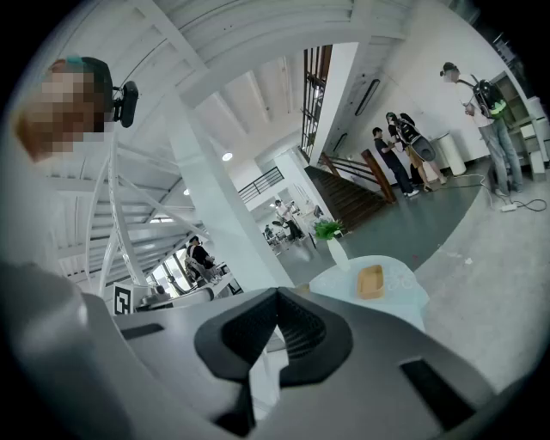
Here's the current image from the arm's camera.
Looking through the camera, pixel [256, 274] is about 0.68 metres away.
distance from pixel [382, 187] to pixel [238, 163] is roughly 6.27 metres
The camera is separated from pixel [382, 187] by 2.33 metres.
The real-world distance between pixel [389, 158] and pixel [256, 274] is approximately 3.07 metres.
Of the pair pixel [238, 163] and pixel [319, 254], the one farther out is pixel [238, 163].
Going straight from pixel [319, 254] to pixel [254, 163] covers 5.70 metres.
